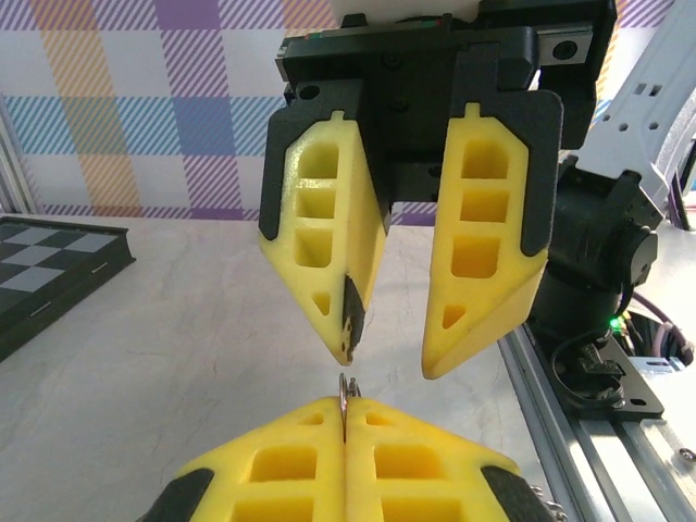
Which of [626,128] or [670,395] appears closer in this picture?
[626,128]

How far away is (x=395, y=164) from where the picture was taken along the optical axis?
154 mm

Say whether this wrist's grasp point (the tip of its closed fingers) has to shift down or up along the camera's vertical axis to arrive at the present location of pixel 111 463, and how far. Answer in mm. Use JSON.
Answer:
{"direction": "down", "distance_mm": 98}

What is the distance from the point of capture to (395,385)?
342 mm

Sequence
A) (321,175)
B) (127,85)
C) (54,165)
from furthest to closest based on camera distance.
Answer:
(54,165)
(127,85)
(321,175)

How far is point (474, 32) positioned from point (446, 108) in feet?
0.074

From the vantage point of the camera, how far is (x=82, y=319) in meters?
0.420

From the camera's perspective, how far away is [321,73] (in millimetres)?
129

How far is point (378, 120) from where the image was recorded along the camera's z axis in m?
0.140

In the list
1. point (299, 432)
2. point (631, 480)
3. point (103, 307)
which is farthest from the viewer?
point (103, 307)

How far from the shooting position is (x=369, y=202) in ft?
0.436

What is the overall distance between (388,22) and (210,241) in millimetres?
481

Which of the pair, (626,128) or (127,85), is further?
(127,85)

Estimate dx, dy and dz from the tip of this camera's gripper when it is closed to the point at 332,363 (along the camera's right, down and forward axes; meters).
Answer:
(-0.009, 0.051, 0.272)

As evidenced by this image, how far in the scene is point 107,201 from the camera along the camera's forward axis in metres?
0.726

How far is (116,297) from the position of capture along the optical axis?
0.454 metres

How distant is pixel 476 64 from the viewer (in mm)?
108

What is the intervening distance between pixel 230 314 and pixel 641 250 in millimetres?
352

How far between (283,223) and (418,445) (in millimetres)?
67

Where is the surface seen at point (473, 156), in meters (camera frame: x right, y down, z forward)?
(0.033, -0.026, 0.106)

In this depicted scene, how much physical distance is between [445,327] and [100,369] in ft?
1.157

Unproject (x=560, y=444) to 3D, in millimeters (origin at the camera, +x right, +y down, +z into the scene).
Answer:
(151, 126, 292)

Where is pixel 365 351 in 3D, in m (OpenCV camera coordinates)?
(0.021, 0.079, 0.378)

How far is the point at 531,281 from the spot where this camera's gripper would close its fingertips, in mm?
52

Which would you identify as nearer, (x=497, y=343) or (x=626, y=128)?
(x=626, y=128)

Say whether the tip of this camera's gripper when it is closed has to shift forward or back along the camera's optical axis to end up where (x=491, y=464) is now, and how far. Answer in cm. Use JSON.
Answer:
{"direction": "back", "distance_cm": 2.8}

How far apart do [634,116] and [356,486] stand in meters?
0.338
